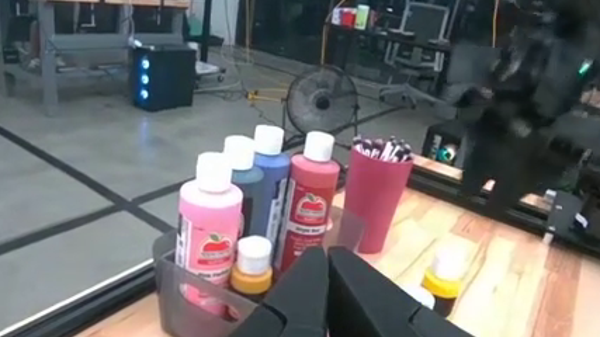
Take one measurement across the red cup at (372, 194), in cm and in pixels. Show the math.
Physical size ≈ 6.7 cm
Opposite edges: (344, 190), (400, 199)
Size in pixels = sqrt((400 - 344)^2 + (199 - 190)^2) = 57 px
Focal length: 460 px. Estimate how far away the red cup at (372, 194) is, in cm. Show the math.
Distance from the camera = focal length * physical size / size in pixels = 460 * 6.7 / 57 = 54.1 cm
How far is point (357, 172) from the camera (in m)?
0.544
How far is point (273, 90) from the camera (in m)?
4.569
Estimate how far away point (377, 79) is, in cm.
483.7
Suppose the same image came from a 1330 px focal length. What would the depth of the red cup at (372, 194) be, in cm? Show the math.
Distance from the camera = focal length * physical size / size in pixels = 1330 * 6.7 / 57 = 156.3 cm
